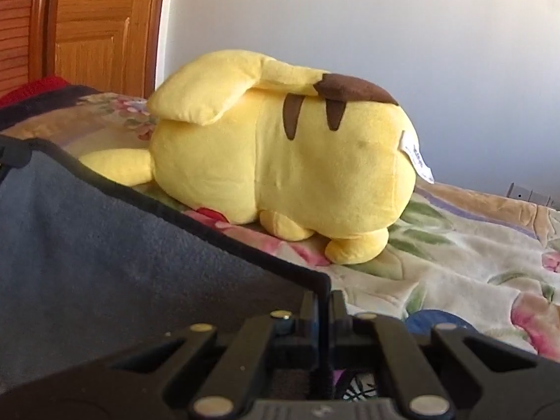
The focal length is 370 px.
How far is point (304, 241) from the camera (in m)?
0.469
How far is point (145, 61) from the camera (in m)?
1.537
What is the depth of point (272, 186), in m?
0.444
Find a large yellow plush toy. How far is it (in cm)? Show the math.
Location: (282, 164)
Edges: (237, 224), (296, 66)
Span in pixels = √((296 − 237)² + (224 − 66)²) = 169 px
Physical span ≈ 21.6 cm
Distance from the camera = focal length × physical span ÷ span in pixels = 370 × 21.6 ÷ 169 = 47.3 cm
